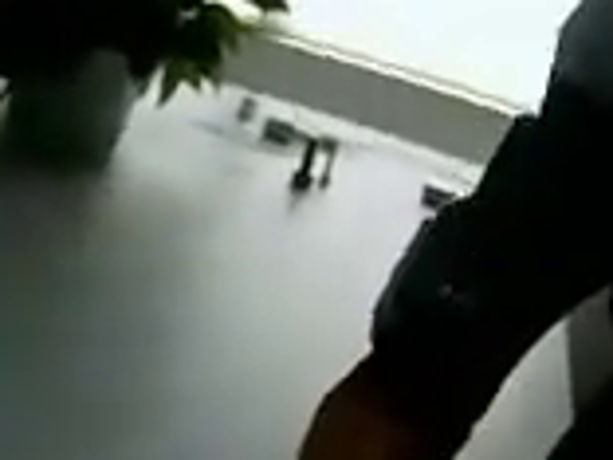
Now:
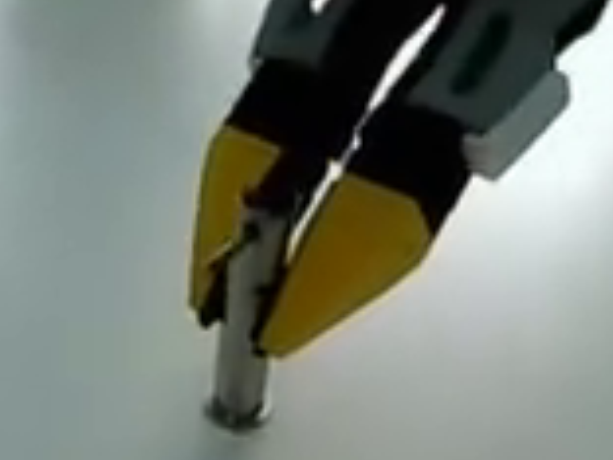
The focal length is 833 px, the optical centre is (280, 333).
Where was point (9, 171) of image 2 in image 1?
out of view
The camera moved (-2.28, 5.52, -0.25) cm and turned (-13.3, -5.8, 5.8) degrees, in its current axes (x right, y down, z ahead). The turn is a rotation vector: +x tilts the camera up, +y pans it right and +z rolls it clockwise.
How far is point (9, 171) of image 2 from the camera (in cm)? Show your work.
In image 1: out of view, so can't triangulate
Depth by eye ≈ 33.6 cm
